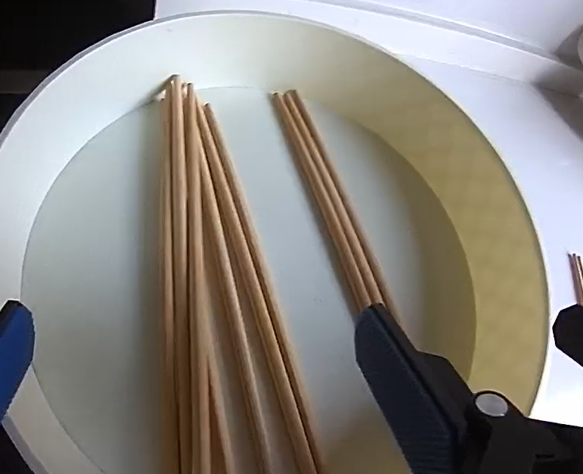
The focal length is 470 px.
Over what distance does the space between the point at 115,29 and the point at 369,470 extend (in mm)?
293

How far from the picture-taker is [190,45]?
0.813ft

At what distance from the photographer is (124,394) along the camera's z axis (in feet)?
0.639

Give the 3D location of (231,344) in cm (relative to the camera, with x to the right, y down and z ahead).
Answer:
(-2.8, 5.3, 22.1)

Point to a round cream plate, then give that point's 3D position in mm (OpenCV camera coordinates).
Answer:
[483, 207], at (124, -16, 279)

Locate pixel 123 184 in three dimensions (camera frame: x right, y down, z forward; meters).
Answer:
(-0.091, -0.028, 0.239)

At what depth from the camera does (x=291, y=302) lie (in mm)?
243

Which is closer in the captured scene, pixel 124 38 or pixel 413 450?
pixel 413 450

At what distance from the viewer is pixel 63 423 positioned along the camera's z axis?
0.179 meters

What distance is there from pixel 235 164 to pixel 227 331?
99mm

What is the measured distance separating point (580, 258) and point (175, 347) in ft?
1.184

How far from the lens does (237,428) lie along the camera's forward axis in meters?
0.205

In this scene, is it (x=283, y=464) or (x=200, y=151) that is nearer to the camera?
(x=283, y=464)

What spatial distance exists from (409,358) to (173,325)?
0.468ft

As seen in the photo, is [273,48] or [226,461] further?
[273,48]

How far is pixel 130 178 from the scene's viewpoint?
24.2 centimetres

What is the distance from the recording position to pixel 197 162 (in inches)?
9.87

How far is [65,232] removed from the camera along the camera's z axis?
0.217 metres
